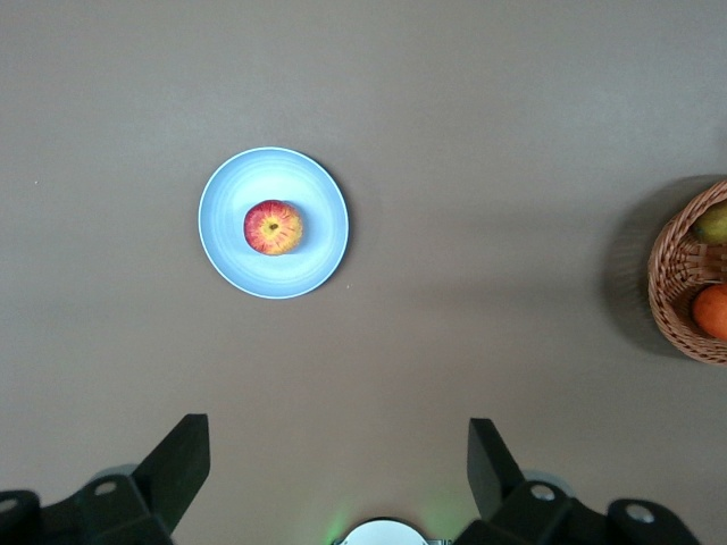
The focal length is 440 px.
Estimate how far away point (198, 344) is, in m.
0.648
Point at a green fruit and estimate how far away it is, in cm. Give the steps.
Position in the image: (710, 226)
Edge pixels: (709, 208), (709, 243)
Span in pixels = 243 - 208 = 35 px
Real span: about 4.2 cm
Distance = focal length * real span / span in pixels = 440 * 4.2 / 35 = 52.8 cm
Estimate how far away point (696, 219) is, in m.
0.534
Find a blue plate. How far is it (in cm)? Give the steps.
Position in the image: (258, 175)
Edge pixels: (273, 148), (273, 298)
Span in pixels = 298 - 148 = 150 px
Real span: about 19.7 cm
Distance = focal length * real span / span in pixels = 440 * 19.7 / 150 = 57.8 cm
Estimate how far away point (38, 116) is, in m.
0.581
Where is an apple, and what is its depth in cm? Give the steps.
Position in the image: (274, 221)
Edge pixels: (243, 227), (302, 227)
Span in pixels = 302 - 243 = 59 px
Real span: about 7.1 cm
Distance = focal length * real span / span in pixels = 440 * 7.1 / 59 = 52.9 cm
